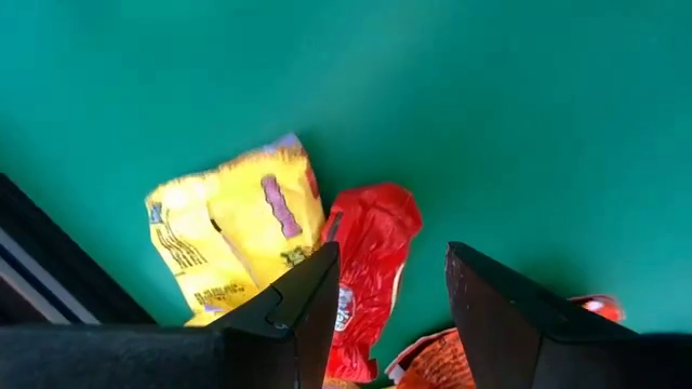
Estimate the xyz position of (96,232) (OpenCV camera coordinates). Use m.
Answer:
(-0.115, 0.016, 0.158)

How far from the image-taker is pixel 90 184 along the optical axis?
0.152 meters

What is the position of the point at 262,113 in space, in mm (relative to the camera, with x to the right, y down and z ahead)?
(-33, -32, 132)

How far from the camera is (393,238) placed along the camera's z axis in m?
0.118

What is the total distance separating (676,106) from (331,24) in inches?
4.54

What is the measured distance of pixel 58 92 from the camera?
0.142 m

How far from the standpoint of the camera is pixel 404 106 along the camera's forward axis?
123 mm

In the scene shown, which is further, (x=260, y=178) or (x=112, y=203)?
(x=112, y=203)

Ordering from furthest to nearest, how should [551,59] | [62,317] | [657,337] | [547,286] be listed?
[62,317] → [547,286] → [551,59] → [657,337]

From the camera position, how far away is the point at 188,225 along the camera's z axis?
135mm

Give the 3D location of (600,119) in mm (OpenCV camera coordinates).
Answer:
(84, -26, 115)

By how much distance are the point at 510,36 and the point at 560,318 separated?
92 mm

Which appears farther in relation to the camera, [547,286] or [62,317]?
[62,317]

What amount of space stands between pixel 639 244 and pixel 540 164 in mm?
47

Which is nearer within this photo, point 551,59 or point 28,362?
point 28,362

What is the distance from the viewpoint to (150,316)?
166mm

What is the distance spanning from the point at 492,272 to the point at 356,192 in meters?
0.057

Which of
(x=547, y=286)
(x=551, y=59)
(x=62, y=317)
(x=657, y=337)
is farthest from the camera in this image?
(x=62, y=317)

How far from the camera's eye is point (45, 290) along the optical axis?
0.153 meters

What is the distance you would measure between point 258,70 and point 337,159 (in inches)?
1.71

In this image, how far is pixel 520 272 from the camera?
13.4 cm

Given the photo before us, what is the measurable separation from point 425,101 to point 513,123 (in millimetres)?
31

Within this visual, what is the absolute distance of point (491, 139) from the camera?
0.122m
